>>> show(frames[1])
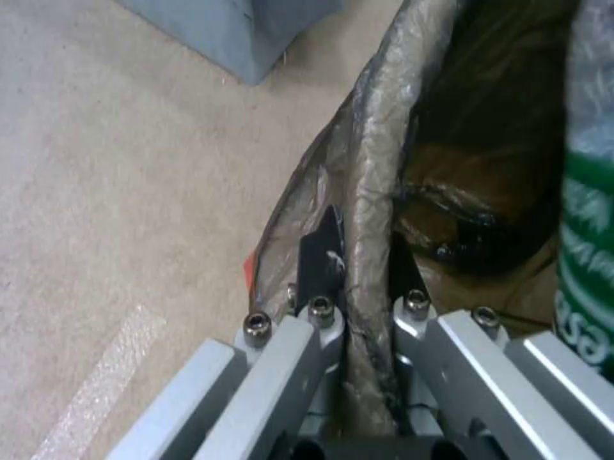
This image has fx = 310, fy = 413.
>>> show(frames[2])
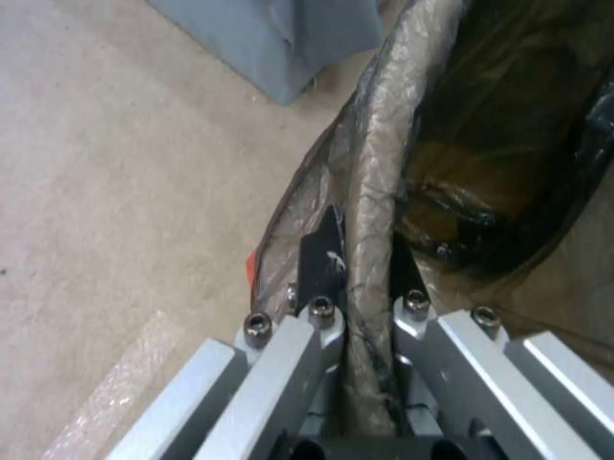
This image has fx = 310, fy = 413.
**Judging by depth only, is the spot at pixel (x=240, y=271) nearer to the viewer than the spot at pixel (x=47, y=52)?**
yep

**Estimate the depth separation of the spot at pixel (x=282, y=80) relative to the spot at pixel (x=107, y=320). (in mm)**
The spot at pixel (x=282, y=80) is farther by 132 mm.

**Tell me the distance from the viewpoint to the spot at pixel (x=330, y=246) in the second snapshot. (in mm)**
The depth is 118 mm.

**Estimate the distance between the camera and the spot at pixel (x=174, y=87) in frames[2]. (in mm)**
I'd estimate 577 mm.

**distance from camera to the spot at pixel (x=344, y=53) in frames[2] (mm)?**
I'd say 463 mm.

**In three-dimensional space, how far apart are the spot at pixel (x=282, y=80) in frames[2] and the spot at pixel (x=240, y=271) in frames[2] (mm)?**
About 257 mm.

